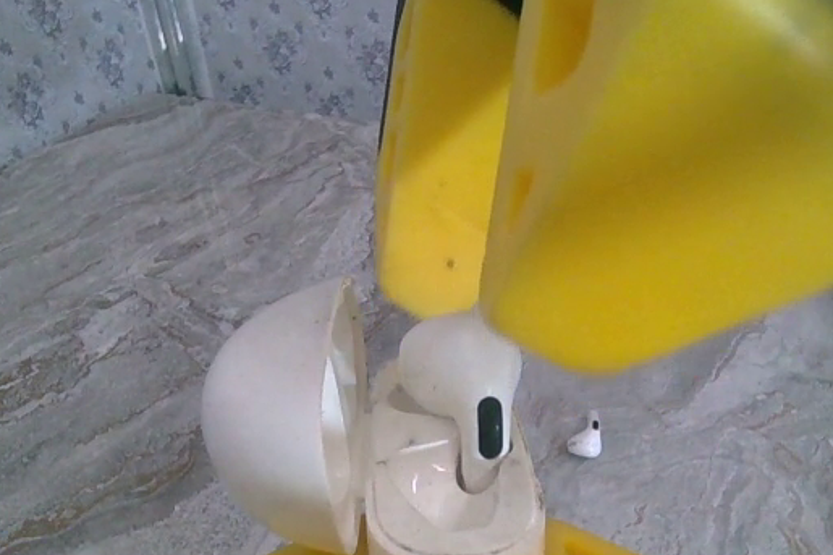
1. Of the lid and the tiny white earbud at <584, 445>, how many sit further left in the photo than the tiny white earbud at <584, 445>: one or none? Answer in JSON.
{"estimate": "one"}
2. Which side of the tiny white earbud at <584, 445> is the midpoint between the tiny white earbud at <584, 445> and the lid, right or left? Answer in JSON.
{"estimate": "left"}
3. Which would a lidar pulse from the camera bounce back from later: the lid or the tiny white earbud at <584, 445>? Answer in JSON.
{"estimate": "the tiny white earbud"}
